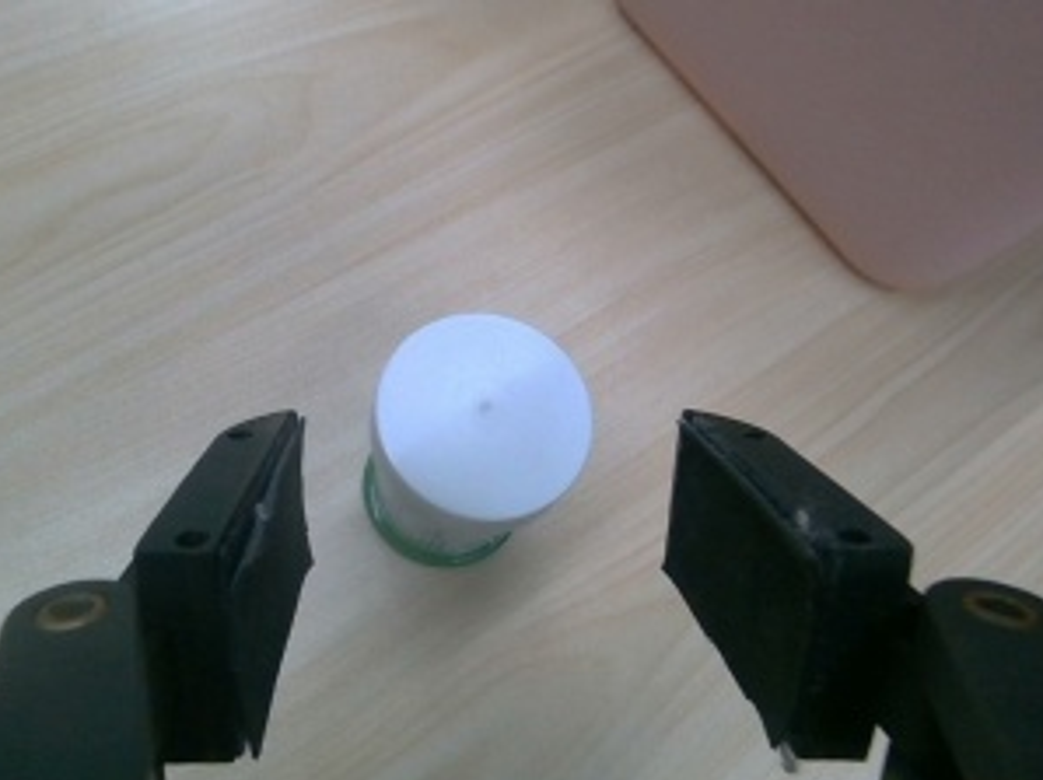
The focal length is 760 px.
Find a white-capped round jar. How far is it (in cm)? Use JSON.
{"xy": [481, 428], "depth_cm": 13.4}
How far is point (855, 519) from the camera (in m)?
0.075
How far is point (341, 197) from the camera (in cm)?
20.9
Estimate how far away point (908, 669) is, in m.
0.069
